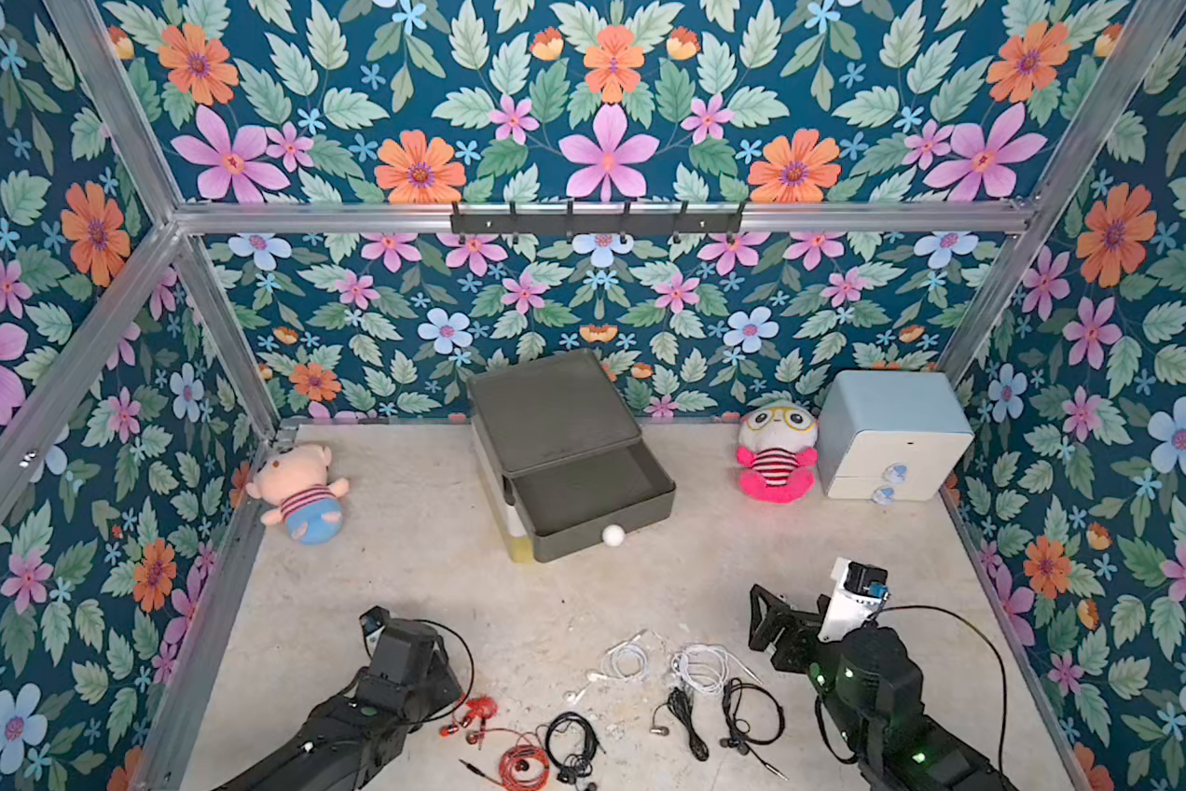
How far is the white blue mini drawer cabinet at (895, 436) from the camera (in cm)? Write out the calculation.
Real size ≈ 20.0 cm
Opposite edges: (895, 373), (895, 500)
Size in the image = 500 - 373 = 127 px
Focal length ≈ 680 px
Depth = focal length * real size / size in the image = 680 * 20.0 / 127 = 107.1 cm
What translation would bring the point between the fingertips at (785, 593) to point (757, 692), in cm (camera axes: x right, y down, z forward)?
-1.0, 14.5, 8.3
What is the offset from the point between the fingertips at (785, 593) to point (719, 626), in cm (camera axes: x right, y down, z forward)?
-4.5, 7.1, 15.2
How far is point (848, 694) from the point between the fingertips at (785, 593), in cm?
20.1
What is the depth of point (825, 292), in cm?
106.7
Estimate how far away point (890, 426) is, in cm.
100.5
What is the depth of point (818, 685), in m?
0.704
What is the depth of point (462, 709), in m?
0.888
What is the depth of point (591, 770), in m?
0.848
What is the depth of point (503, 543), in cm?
105.5
